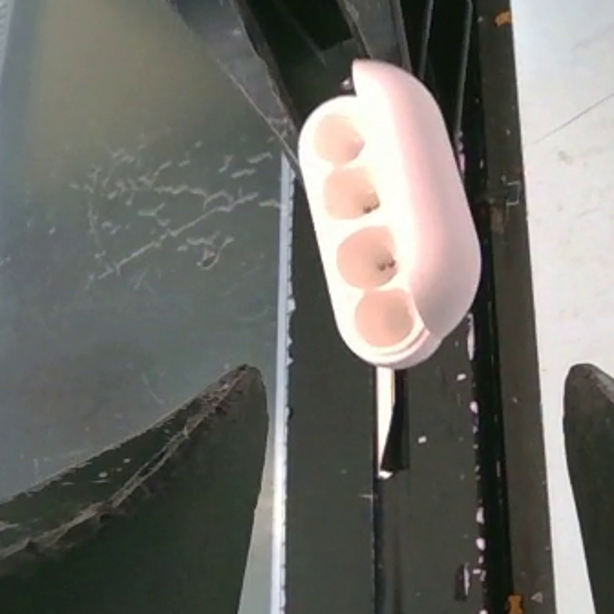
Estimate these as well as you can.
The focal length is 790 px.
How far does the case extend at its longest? The longest measurement of the case is around 70 mm.
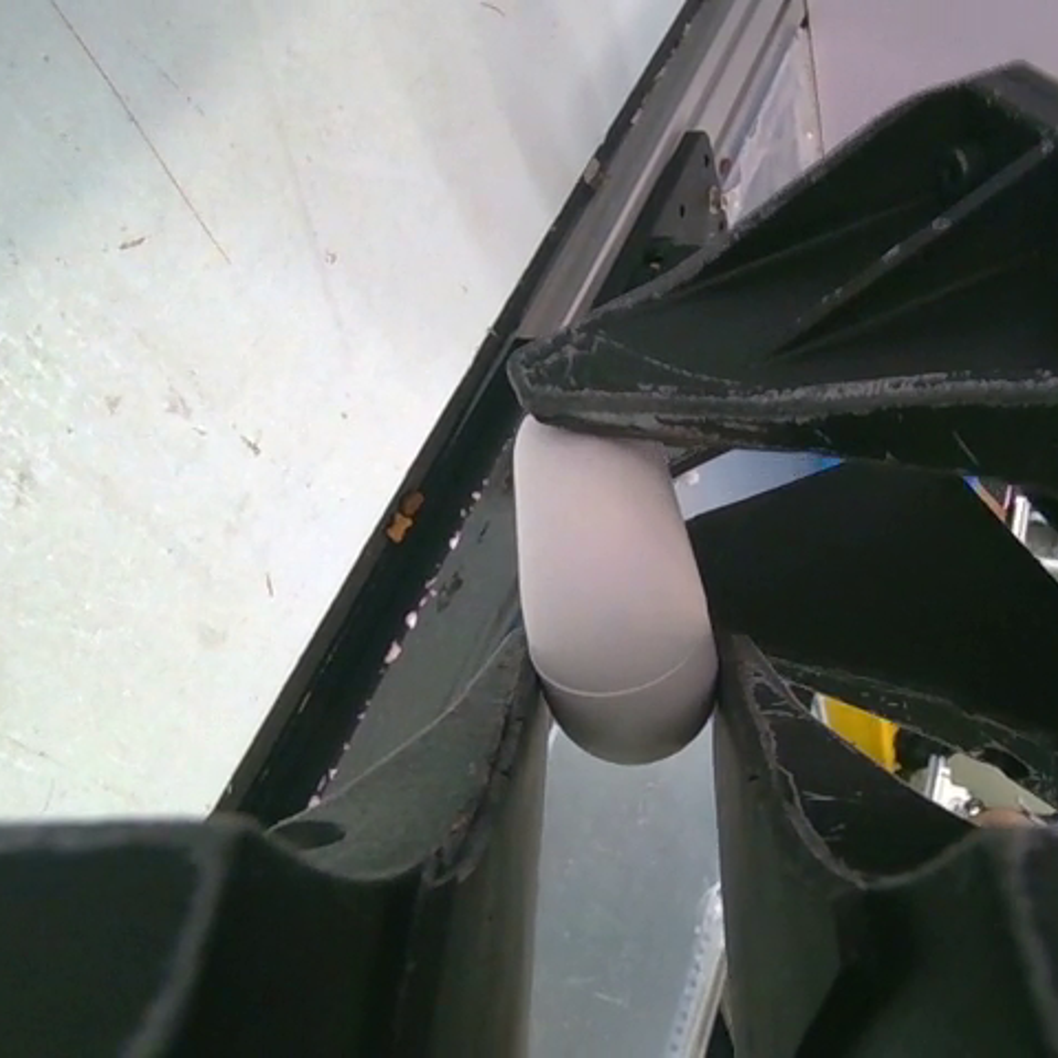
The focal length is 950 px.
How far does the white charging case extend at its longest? The longest measurement of the white charging case is around 46 mm.
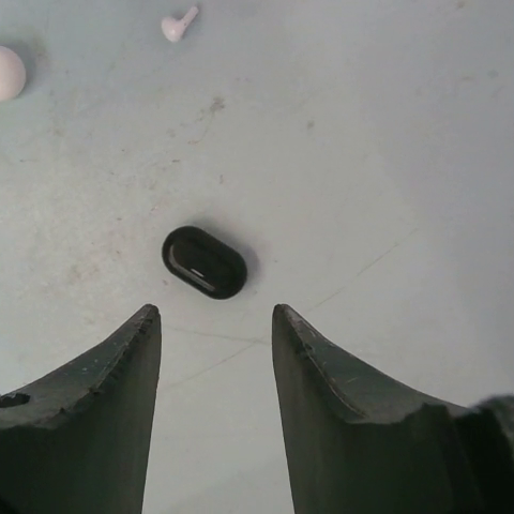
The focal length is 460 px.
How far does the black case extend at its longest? The longest measurement of the black case is around 65 mm.
